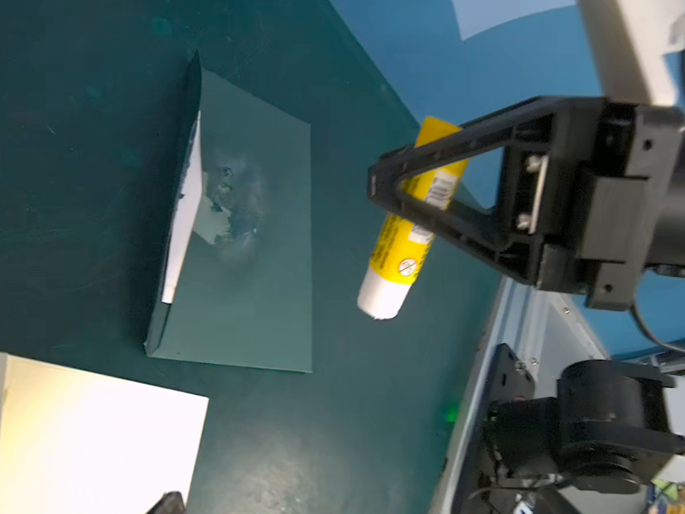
How long is the green envelope near (235,316) in actual size, in mm?
204 millimeters

Measure how far the glue stick near (405,239) and the green envelope near (235,316) are from each other. Give it in mm.
136 millimeters

Tell me: the glue stick near (405,239) or the green envelope near (235,316), which is nearer the camera?
The glue stick

